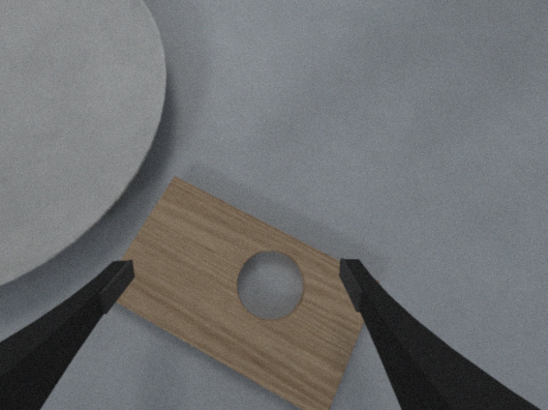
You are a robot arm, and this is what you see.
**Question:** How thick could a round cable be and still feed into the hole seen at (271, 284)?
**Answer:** Roughly 0.04 meters.

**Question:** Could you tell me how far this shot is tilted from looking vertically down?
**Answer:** Roughly 15 degrees.

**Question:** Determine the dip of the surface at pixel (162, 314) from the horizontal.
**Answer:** Roughly 0 degrees.

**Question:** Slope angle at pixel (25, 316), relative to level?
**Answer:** Roughly 0 degrees.

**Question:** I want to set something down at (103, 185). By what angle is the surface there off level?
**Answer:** Roughly 18 degrees.

